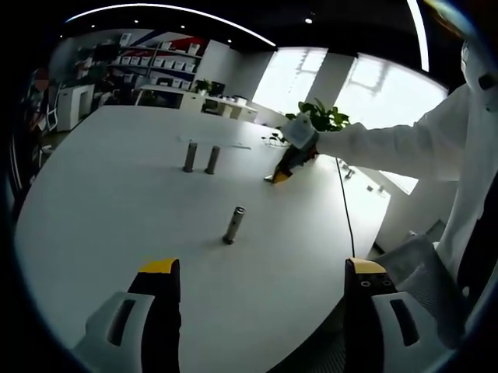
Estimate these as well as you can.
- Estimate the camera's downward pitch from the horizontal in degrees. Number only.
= 29
